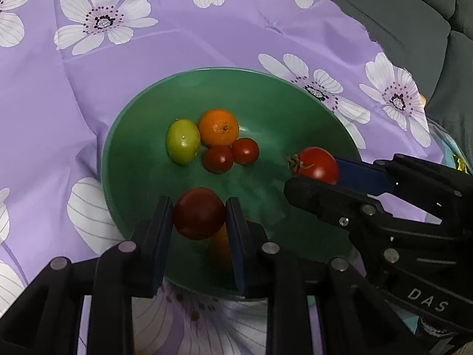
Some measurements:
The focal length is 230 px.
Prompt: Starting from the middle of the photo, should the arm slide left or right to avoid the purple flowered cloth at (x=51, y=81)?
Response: right

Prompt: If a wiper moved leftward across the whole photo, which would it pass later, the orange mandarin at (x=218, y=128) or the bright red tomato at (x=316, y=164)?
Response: the orange mandarin

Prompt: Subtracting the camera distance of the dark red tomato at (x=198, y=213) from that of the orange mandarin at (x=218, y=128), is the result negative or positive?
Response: positive

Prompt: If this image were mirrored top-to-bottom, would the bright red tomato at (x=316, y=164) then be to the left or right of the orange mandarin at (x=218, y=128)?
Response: right

